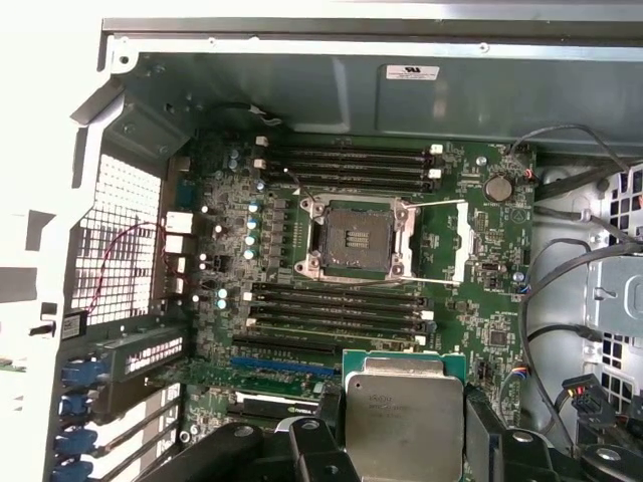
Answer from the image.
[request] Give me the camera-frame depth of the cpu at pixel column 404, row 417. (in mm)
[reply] 148
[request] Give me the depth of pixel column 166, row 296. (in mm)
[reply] 346
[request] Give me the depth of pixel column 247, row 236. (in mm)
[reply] 353
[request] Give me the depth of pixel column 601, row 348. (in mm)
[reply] 317
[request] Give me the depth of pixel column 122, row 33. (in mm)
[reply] 217
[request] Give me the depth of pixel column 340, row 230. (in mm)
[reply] 344
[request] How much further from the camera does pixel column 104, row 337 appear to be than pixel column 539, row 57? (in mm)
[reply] 80
